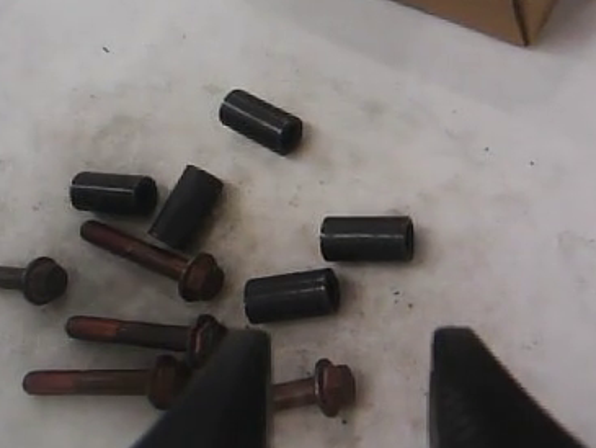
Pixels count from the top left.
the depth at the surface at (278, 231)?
About 33.1 centimetres
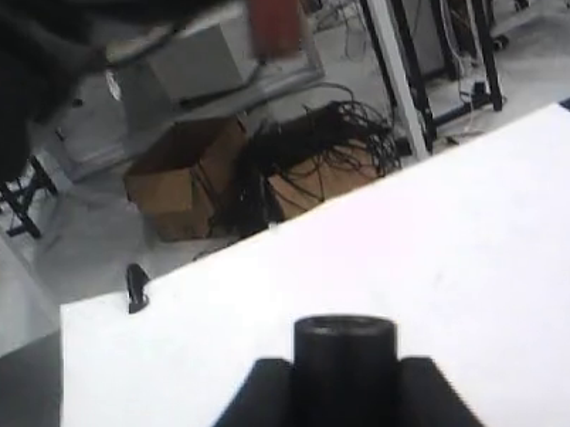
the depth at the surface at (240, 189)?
About 220.2 centimetres
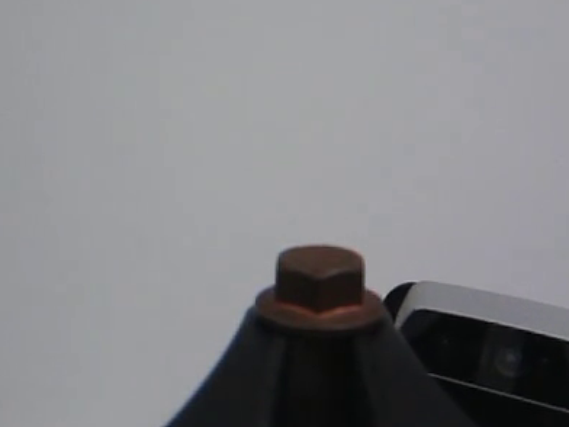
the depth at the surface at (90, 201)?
About 60.8 centimetres
